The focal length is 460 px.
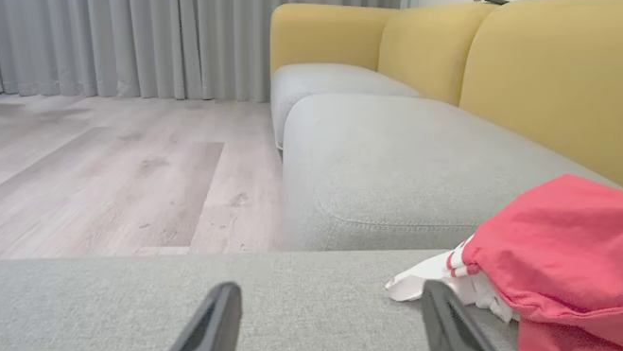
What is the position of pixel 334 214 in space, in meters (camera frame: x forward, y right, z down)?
(0.621, 0.031, 0.053)

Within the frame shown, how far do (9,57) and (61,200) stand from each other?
2368 millimetres

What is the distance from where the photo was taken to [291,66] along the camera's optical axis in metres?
2.550

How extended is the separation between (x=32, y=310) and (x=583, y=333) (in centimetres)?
34.9

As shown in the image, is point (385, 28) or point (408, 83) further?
point (385, 28)

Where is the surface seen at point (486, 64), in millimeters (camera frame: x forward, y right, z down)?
(1471, 537, -334)

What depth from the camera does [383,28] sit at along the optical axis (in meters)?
2.690

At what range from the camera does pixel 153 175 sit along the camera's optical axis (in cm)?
178.3

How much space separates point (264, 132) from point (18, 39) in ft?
6.509

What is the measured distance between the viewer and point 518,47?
4.234ft

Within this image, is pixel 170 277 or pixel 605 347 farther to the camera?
pixel 170 277

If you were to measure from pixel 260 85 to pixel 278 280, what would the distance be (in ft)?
10.767

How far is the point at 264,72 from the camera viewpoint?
11.586 feet

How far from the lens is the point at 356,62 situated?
9.006 ft

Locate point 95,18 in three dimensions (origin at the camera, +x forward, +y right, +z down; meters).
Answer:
(3.343, -1.443, -1.034)

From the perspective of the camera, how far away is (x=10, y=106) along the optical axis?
116.27 inches

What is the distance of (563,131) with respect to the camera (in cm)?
103.9

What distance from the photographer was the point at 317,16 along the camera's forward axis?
2.706 meters

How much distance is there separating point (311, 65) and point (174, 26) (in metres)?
1.412

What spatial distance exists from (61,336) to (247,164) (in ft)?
5.663

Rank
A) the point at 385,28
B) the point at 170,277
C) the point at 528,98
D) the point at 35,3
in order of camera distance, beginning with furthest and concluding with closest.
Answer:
the point at 35,3 → the point at 385,28 → the point at 528,98 → the point at 170,277

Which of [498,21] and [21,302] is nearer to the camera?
[21,302]

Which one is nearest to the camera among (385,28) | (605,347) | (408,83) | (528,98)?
(605,347)
